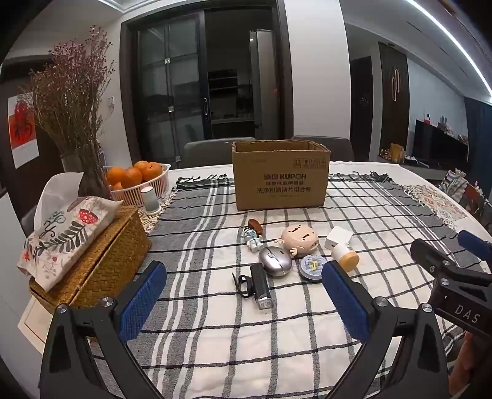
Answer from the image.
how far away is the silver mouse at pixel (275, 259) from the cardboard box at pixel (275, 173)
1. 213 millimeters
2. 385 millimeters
1. 213 millimeters
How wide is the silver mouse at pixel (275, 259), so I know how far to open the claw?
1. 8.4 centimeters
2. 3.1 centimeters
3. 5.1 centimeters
3. 5.1 centimeters
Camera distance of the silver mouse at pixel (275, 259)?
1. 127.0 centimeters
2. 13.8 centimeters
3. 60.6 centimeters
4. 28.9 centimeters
4. 28.9 centimeters
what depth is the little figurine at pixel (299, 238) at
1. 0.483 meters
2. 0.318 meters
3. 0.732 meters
2. 0.318 meters
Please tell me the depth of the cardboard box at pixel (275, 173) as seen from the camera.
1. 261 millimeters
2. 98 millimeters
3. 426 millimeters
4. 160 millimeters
3. 426 millimeters
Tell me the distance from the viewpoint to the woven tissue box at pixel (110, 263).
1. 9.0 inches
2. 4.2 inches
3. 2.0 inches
1. 9.0 inches
